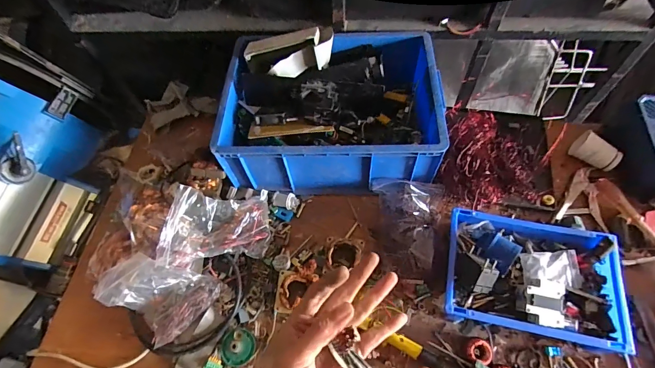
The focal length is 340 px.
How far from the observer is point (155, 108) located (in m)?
0.969

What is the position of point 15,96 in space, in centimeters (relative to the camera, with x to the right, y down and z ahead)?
(-74.4, -20.8, 82.3)

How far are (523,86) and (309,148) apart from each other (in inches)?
38.70

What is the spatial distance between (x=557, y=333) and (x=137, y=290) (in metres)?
0.804

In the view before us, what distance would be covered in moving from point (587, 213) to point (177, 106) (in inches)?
42.21

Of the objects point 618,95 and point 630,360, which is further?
point 618,95

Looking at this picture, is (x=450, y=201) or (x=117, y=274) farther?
(x=450, y=201)

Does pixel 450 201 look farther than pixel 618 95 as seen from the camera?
No

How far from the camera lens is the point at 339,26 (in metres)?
0.850

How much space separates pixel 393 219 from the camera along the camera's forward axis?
29.83 inches

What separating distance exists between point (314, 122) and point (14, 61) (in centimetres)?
74.3

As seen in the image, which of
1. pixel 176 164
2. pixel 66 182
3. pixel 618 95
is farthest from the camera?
pixel 618 95

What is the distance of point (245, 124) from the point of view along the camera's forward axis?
817 millimetres

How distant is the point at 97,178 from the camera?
1.072 metres

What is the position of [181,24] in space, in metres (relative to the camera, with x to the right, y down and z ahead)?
(-0.392, -0.429, 0.924)

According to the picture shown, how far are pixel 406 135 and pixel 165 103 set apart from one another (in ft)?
2.209

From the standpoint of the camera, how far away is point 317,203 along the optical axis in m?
0.830

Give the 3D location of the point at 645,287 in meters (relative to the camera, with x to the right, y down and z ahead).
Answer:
(0.666, 0.217, 0.721)

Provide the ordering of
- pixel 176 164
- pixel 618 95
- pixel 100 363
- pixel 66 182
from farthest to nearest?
pixel 618 95 → pixel 66 182 → pixel 176 164 → pixel 100 363

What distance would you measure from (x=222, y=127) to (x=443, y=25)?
57.9 centimetres

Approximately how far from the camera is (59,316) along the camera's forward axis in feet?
2.460

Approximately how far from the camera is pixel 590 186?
818 millimetres

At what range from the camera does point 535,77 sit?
1218 millimetres
